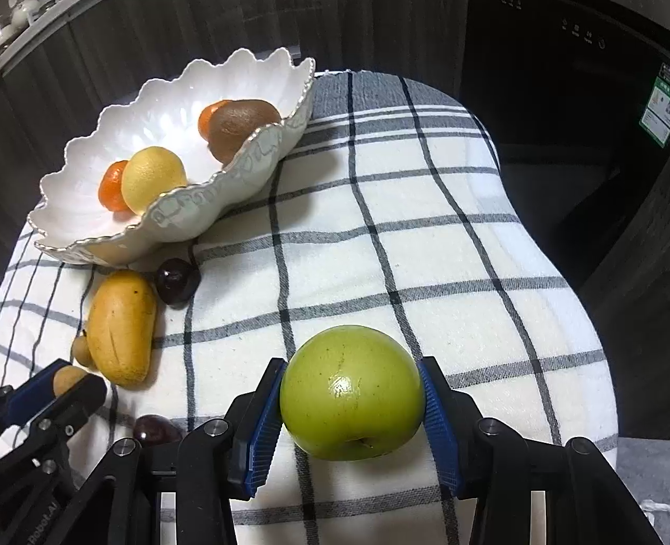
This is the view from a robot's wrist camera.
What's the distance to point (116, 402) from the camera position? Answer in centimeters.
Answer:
15.5
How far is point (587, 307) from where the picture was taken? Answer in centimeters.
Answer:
36.5
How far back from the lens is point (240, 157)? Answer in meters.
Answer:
0.167
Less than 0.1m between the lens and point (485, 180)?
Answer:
no
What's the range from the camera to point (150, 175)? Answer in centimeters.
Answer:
19.8
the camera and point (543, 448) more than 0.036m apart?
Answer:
yes
